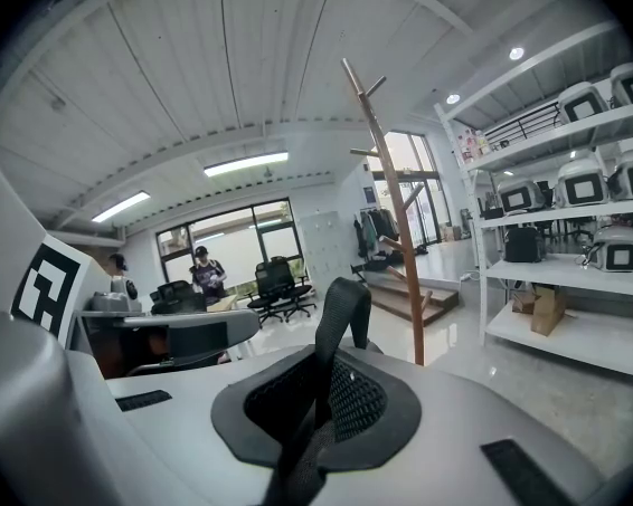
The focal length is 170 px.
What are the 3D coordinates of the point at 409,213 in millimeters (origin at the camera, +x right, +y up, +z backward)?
(2875, 1243, -4790)

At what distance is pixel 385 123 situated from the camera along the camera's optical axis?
80.26 inches

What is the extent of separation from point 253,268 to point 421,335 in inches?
152.91

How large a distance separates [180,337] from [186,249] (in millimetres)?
4562

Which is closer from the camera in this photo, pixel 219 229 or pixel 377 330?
pixel 377 330

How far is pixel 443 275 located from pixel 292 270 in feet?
10.242

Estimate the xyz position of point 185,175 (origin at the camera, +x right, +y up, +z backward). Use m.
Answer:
(-2.188, 1.318, -2.312)

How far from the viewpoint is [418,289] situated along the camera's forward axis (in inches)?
16.81

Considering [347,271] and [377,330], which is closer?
[377,330]

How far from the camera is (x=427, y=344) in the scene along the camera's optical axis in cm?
127.1

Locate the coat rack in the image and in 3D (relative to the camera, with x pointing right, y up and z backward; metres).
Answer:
(398, 247), at (0.220, 0.017, -0.426)

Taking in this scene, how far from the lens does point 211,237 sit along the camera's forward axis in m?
3.676

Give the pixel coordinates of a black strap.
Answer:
(345, 314)

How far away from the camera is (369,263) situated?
3926 millimetres

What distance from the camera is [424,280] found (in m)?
2.218

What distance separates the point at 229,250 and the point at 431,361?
414.4 cm

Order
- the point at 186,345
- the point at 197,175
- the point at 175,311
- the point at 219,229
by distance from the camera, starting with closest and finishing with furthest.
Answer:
1. the point at 186,345
2. the point at 175,311
3. the point at 197,175
4. the point at 219,229

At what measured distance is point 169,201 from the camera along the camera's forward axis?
9.285 ft

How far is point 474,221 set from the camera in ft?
3.015
